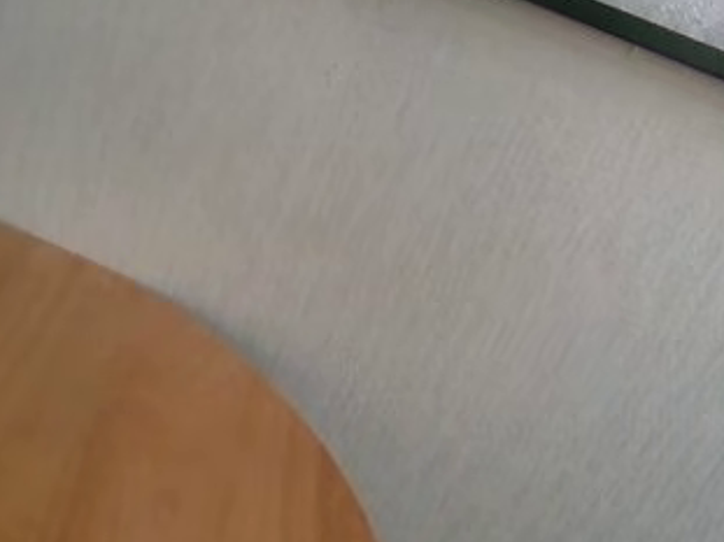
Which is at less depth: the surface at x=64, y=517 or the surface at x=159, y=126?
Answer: Going with the surface at x=64, y=517.
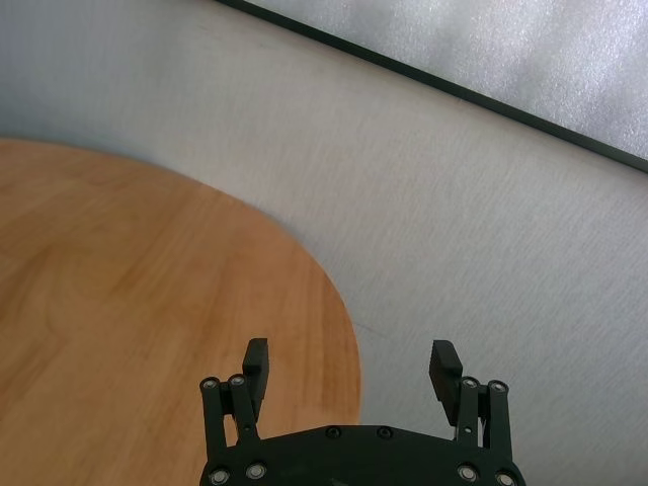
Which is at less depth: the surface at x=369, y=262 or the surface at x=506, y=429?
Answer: Going with the surface at x=506, y=429.
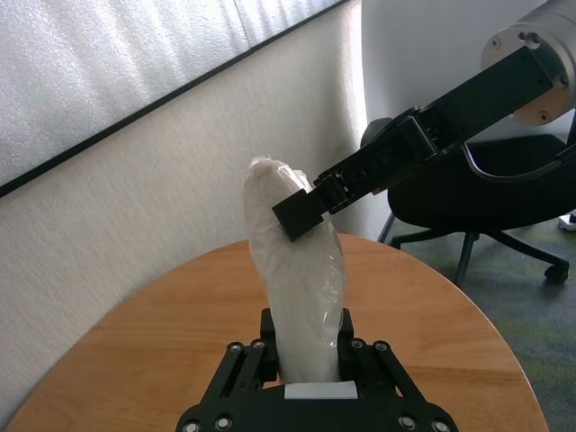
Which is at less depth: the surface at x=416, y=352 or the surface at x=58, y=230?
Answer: Going with the surface at x=416, y=352.
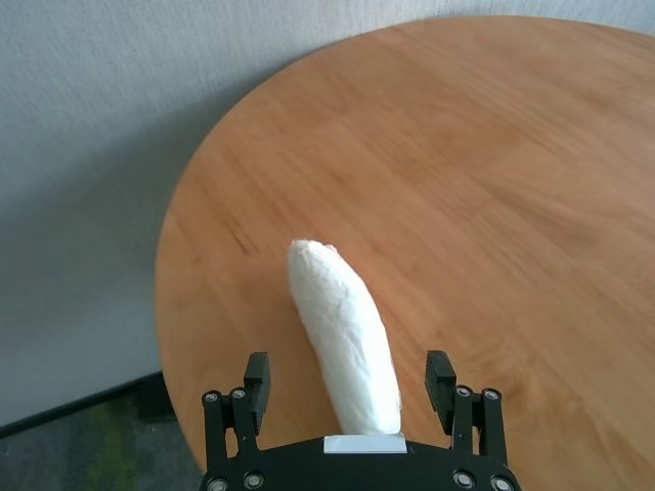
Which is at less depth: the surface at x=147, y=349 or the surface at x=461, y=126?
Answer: Going with the surface at x=461, y=126.
